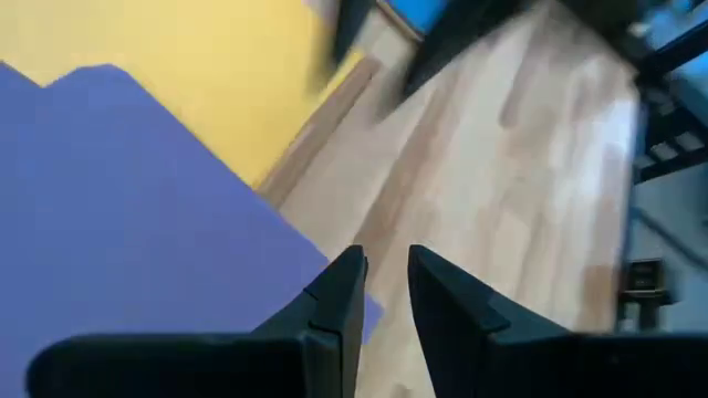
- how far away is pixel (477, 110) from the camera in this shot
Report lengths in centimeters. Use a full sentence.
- From where the picture was taken, pixel (477, 110) is about 43.8 centimeters away.
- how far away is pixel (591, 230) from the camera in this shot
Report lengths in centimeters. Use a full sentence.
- From where the picture was taken, pixel (591, 230) is about 45.0 centimeters away.
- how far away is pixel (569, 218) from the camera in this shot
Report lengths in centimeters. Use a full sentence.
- From where the picture was taken, pixel (569, 218) is about 44.1 centimeters away.
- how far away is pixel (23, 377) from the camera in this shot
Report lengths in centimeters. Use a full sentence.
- From where the picture was taken, pixel (23, 377) is about 21.0 centimeters away.
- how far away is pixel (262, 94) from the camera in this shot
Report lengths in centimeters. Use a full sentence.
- From where the picture was taken, pixel (262, 94) is about 32.8 centimeters away.
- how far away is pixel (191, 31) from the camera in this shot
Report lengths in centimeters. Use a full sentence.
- From where the picture was taken, pixel (191, 31) is about 31.8 centimeters away.
